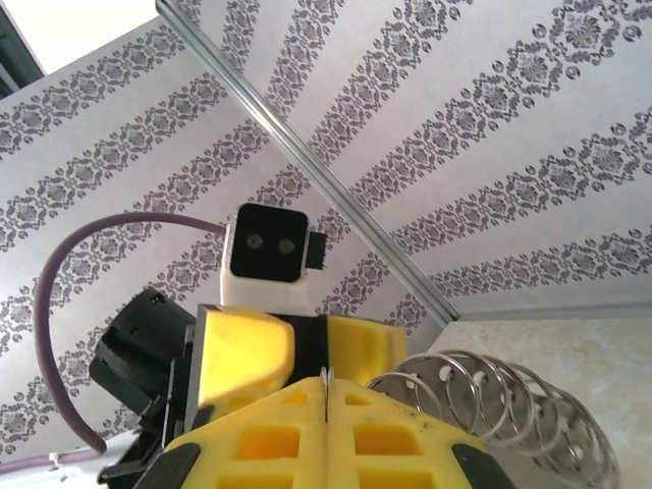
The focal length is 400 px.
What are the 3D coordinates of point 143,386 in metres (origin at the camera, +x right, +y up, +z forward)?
(-0.118, -0.089, 0.256)

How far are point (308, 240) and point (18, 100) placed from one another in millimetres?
807

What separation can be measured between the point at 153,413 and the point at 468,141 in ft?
1.703

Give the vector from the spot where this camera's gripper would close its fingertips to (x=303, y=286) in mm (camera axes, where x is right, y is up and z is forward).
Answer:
(-14, 14, 136)

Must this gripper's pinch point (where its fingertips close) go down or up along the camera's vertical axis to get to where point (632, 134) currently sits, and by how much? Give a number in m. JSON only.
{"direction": "up", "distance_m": 0.156}

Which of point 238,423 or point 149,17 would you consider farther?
point 149,17

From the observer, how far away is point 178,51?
860 mm

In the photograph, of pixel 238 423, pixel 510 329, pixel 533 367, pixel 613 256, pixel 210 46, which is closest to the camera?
pixel 238 423

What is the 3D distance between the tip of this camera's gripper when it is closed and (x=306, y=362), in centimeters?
11.8

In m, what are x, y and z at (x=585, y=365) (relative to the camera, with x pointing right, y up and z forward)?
(0.339, -0.153, 0.519)

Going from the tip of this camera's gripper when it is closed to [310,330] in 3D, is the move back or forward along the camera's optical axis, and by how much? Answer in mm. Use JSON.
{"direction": "forward", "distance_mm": 121}

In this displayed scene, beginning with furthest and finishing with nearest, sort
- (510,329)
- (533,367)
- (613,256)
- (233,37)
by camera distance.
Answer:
(233,37) > (510,329) > (533,367) > (613,256)

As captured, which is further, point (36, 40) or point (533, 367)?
point (36, 40)

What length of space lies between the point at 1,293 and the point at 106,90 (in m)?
0.429

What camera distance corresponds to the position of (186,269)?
31.18 inches

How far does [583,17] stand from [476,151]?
216 mm

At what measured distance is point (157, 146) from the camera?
813mm

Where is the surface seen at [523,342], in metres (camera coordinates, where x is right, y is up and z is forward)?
(0.322, -0.154, 0.651)

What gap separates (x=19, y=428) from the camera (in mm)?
661

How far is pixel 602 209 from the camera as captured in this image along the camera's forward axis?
500mm

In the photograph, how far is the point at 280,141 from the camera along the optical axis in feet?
2.934

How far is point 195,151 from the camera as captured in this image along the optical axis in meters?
0.838

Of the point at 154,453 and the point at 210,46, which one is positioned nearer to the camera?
the point at 154,453

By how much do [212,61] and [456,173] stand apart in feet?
1.922

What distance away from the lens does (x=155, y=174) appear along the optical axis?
80.3cm

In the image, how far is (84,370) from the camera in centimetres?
70.6

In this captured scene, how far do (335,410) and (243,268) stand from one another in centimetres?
15.4
